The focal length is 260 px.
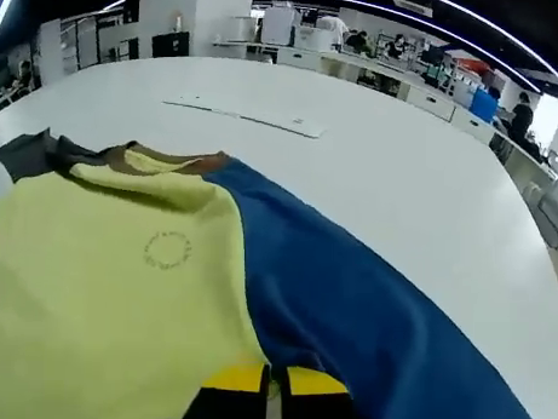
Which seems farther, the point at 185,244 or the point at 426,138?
the point at 426,138

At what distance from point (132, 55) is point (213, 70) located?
2.966 metres

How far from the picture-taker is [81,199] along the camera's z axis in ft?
0.626

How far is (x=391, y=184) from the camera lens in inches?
11.06

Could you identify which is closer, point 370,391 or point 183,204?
point 370,391

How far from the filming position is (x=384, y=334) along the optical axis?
0.133m

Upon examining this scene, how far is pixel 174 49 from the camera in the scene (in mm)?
2063

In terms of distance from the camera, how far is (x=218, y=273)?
0.485 feet

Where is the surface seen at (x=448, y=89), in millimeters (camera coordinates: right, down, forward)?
(3268, -2483, 3795)

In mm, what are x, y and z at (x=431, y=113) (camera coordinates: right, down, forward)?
(1227, -825, 1714)

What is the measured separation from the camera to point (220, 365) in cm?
10.8

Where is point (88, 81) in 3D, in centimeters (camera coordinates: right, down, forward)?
(-71.0, -52.9, 69.2)

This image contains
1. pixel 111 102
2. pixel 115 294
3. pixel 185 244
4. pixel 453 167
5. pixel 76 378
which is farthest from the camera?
pixel 111 102

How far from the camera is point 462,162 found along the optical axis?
422 mm

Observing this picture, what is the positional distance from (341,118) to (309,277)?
37.0 centimetres

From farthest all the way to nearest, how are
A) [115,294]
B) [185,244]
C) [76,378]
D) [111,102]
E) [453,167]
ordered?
1. [111,102]
2. [453,167]
3. [185,244]
4. [115,294]
5. [76,378]

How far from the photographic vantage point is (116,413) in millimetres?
76

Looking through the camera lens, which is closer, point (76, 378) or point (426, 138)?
point (76, 378)

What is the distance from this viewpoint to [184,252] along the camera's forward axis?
16.0 centimetres

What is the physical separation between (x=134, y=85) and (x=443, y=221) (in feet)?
2.409

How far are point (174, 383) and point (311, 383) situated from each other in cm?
6.8

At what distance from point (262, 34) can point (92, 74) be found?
165.2 cm
